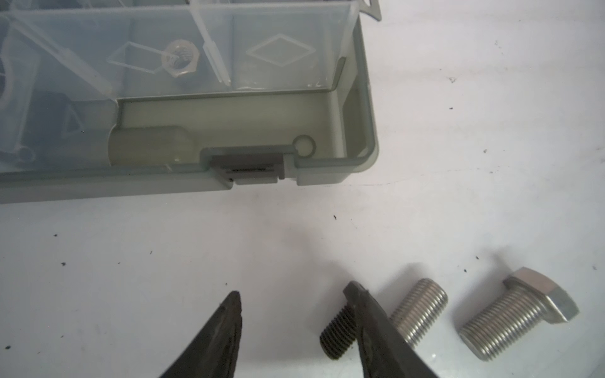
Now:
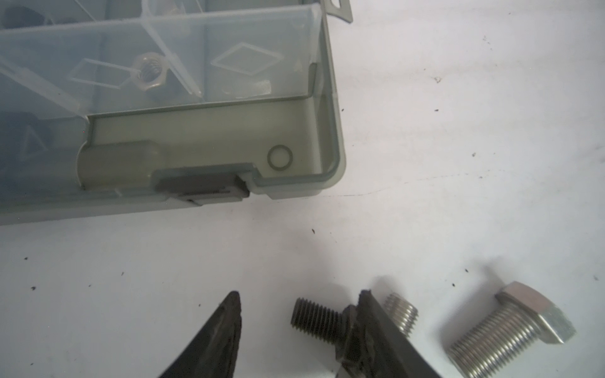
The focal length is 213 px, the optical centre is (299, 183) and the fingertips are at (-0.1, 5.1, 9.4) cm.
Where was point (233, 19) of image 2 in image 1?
[276, 11]
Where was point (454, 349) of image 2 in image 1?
[466, 328]
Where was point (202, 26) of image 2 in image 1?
[232, 17]
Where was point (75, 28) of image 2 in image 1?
[119, 12]
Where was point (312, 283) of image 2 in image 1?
[333, 267]
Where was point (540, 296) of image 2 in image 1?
[548, 280]
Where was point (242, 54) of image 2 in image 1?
[276, 45]
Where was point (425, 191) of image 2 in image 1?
[440, 183]
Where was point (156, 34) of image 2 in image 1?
[201, 21]
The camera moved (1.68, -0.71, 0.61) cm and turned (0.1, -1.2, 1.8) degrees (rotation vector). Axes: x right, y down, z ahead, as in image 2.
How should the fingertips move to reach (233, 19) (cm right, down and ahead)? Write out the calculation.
Match in image 1: (276, 11)
Lens distortion: small
Without the rotation = (276, 11) rotated by (-0.1, 1.2, -1.8) degrees = (275, 13)
Disparity in x = 275 - 233 = 42 px
Pixels from centre = 275 - 299 = -24 px
Depth = (focal length * move right - pixels from centre * move ahead) / disparity = (213 * 1.68 - (-24) * 0.61) / 42 = (357.84 - (-14.64)) / 42 = 372.48 / 42 = 8.9 cm
Right of the camera ~ -2.7 cm
Down from the camera ~ -6.4 cm
From the fingertips = (right, down, depth) - fingertips = (-2.7, -6.4, 8.9) - (-0.1, 5.1, 9.4) = (-2.6, -11.5, -0.5) cm
Is that point where the fingertips would close? no
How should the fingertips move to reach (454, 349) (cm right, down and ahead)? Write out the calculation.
Match in image 1: (466, 328)
Lens distortion: small
Without the rotation = (466, 328) rotated by (-0.1, 1.2, -1.8) degrees = (478, 326)
Disparity in x = 478 - 454 = 24 px
Pixels from centre = 478 - 299 = 179 px
Depth = (focal length * move right - pixels from centre * move ahead) / disparity = (213 * 1.68 - 179 * 0.61) / 24 = (357.84 - 109.19) / 24 = 248.65 / 24 = 10.4 cm
Right of the camera ~ 7.6 cm
Down from the camera ~ 7.6 cm
From the fingertips = (right, down, depth) - fingertips = (7.6, 7.6, 10.4) - (-0.1, 5.1, 9.4) = (7.7, 2.5, 1.0) cm
Is that point where the fingertips would close? no
